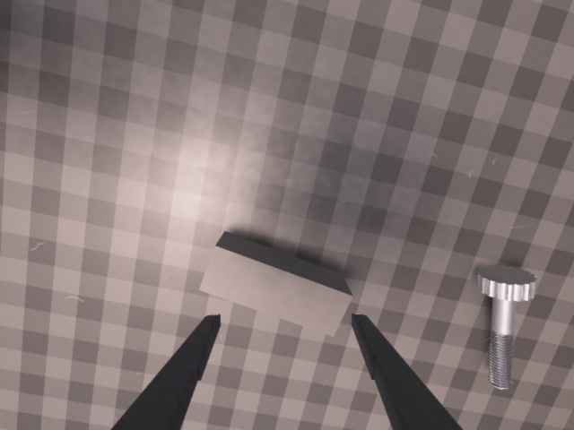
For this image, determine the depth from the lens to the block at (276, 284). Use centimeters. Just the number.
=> 22.0
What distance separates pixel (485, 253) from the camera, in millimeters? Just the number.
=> 261
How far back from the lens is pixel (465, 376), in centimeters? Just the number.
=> 28.6
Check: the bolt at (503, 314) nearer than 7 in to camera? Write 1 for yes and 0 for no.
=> 0
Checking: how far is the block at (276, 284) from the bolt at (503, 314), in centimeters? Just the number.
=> 18.2
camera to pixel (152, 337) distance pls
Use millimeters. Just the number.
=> 269
